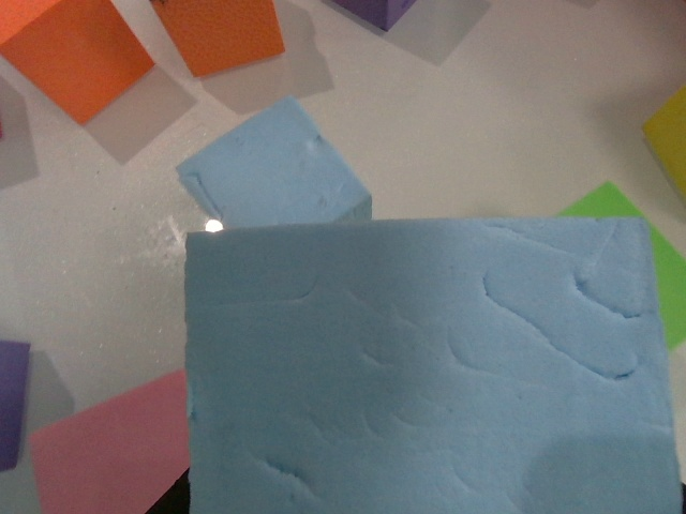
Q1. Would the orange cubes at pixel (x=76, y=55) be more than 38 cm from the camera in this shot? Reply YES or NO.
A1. NO

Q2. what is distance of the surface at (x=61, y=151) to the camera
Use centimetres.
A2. ~25.7 cm

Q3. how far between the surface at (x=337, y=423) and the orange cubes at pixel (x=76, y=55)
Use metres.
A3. ~0.256 m

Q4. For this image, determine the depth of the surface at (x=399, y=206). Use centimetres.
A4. ~23.1 cm

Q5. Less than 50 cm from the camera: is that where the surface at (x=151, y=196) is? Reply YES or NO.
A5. YES

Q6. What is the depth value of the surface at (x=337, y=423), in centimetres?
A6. ~5.6 cm

